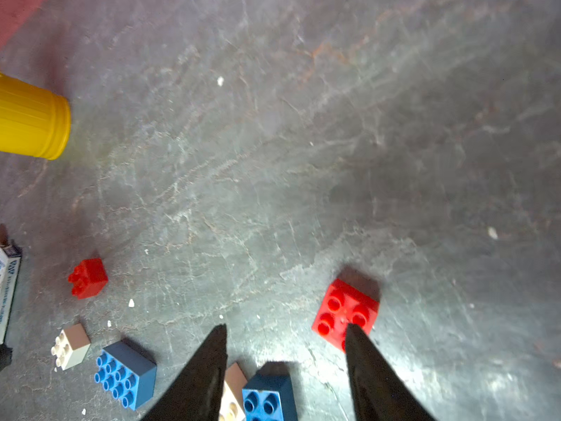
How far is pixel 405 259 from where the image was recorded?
15.1 cm

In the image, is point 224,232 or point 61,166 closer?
point 224,232

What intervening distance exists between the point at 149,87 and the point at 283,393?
1.012 ft

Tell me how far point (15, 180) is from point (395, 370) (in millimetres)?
617

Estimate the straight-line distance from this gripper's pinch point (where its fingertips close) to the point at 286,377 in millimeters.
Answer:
109

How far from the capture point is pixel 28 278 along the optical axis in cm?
38.1

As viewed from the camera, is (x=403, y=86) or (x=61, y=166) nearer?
(x=403, y=86)

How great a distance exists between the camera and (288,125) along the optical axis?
190mm

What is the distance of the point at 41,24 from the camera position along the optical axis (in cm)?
39.9

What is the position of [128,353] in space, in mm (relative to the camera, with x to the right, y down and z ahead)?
(-161, 141, 254)

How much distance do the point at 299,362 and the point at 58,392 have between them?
369 mm

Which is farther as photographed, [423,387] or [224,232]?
[224,232]

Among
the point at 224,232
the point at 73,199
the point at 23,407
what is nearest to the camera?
the point at 224,232

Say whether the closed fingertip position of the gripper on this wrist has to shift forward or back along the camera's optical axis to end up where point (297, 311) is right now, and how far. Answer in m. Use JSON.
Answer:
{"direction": "forward", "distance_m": 0.085}

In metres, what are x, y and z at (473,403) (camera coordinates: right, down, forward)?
(0.109, 0.101, 0.133)

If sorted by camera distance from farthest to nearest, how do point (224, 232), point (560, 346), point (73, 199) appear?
point (73, 199) > point (224, 232) > point (560, 346)

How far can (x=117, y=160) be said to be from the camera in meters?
0.29

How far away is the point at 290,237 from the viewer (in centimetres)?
18.5

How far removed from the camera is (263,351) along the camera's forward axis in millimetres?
193

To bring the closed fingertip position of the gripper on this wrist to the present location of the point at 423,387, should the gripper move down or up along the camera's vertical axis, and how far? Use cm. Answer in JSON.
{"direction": "down", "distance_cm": 5.1}

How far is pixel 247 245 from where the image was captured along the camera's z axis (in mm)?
203

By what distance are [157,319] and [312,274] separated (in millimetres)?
177

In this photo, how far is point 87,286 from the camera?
0.27 meters

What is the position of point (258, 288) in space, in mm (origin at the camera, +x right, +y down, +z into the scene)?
(-18, 60, 196)

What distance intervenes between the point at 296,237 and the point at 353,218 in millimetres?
45

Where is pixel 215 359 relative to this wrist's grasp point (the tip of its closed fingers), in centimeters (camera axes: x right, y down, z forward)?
(-2.3, -0.2, -1.6)

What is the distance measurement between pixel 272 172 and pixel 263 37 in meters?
0.11
